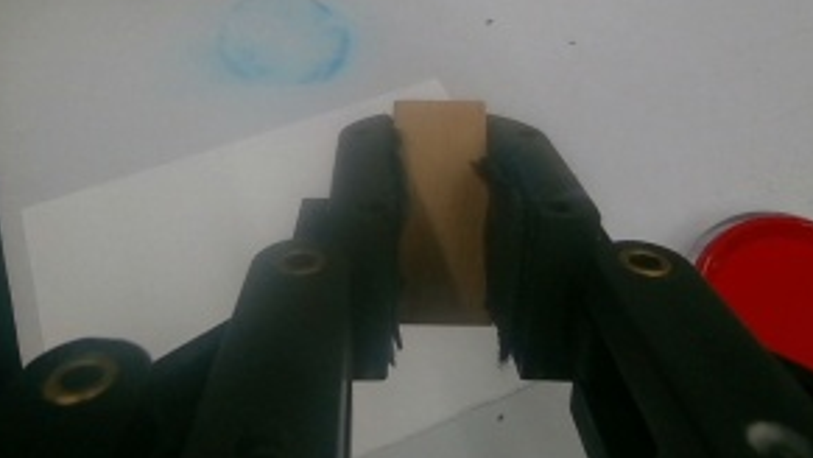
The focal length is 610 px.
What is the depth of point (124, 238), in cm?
18.7
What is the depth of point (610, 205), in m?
0.208
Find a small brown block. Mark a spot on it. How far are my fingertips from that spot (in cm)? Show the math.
Where the fingertips would meet: at (435, 186), depth ≈ 11.2 cm
Small brown block: at (440, 127), depth ≈ 10.0 cm
Ahead = object depth - fingertip depth = 10.0 - 11.2 = -1.2 cm
Right of the fingertips ≈ 0.0 cm
Down from the fingertips ≈ -1.0 cm
Total distance = √(ahead² + right² + down²) = √((-1.2)² + 0.0² + (-1.0)²) = 1.6 cm
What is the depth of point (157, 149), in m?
0.202
